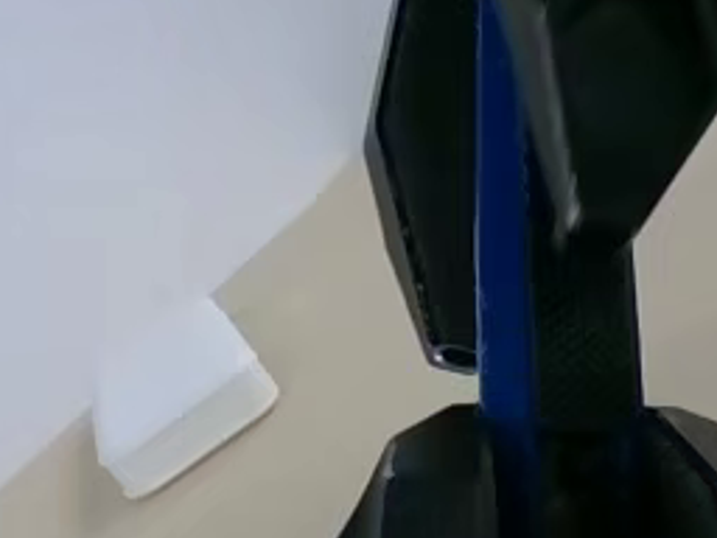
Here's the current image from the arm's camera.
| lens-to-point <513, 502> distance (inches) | 3.2 |
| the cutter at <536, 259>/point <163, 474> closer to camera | cutter at <536, 259> |
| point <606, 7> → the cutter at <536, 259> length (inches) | 0.8 |
